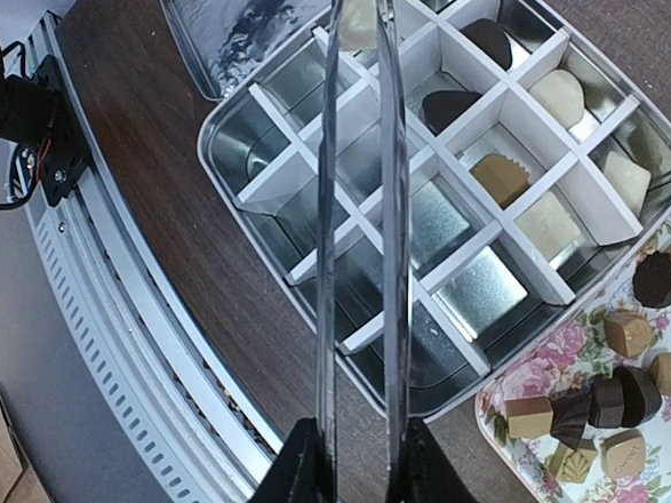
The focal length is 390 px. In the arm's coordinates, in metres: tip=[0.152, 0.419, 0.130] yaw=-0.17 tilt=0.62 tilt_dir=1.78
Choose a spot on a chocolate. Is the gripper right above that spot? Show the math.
Chocolate: at (657, 279)
Where the gripper would land: (414, 358)
Gap right in the image ≈ 0.130 m
Gap up in the image ≈ 0.034 m
Image right, in the arm's axes = (cos(yaw), sin(yaw)) = (cos(-0.17), sin(-0.17)) = (0.986, -0.169)
Image up, in the arm's axes = (-sin(yaw), cos(yaw)) = (0.169, 0.986)
Move = gap right × image right + gap up × image up = 0.130 × (0.986, -0.169) + 0.034 × (0.169, 0.986) = (0.134, 0.012) m
Goal = tip + move = (0.152, 0.419) + (0.134, 0.012) = (0.286, 0.431) m
Distance to move = √(0.134² + 0.012²) = 0.135 m
Lined up (within 0.02 m)? 0.135 ≥ 0.02, so no
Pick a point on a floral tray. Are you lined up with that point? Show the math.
Floral tray: at (573, 353)
Where the gripper would land: (414, 358)
Gap right in the image ≈ 0.086 m
Gap up in the image ≈ -0.001 m
Image right, in the arm's axes = (cos(yaw), sin(yaw)) = (cos(-0.17), sin(-0.17)) = (0.986, -0.169)
Image up, in the arm's axes = (-sin(yaw), cos(yaw)) = (0.169, 0.986)
Move = gap right × image right + gap up × image up = 0.086 × (0.986, -0.169) + (-0.001) × (0.169, 0.986) = (0.085, -0.016) m
Goal = tip + move = (0.152, 0.419) + (0.085, -0.016) = (0.237, 0.403) m
Distance to move = √(0.085² + (-0.016)²) = 0.086 m
Lined up (within 0.02 m)? 0.086 ≥ 0.02, so no
